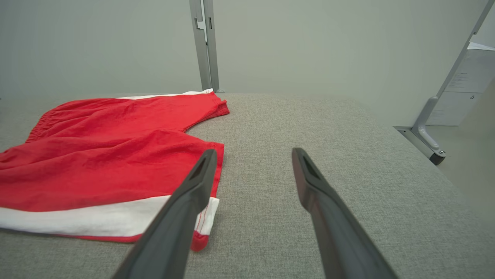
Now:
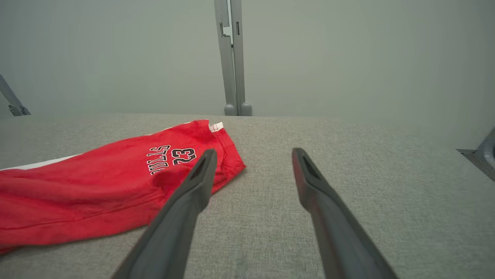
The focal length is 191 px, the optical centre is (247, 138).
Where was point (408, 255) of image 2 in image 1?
[316, 154]
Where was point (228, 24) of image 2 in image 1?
[202, 19]
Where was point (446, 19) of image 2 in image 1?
[376, 17]
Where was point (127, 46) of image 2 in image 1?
[108, 38]
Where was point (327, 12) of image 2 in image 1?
[283, 11]
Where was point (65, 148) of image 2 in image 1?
hidden
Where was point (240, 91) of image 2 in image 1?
[215, 79]
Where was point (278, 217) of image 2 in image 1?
[237, 141]
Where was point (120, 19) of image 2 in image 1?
[103, 13]
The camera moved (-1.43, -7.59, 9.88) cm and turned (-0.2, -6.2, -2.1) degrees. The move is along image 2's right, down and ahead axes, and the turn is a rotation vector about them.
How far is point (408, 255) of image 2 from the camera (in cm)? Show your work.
Match in image 1: (316, 154)
Lens distortion: too large to triangulate
Estimated depth ~ 16.0 cm
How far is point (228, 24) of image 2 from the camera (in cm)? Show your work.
Match in image 1: (202, 19)
Lens distortion: small
Without the rotation = (202, 19) rotated by (0.2, 6.2, 2.1) degrees = (228, 19)
Shift in y = 19 - 24 = -5 px, too small to triangulate
Estimated depth ~ 54.6 cm
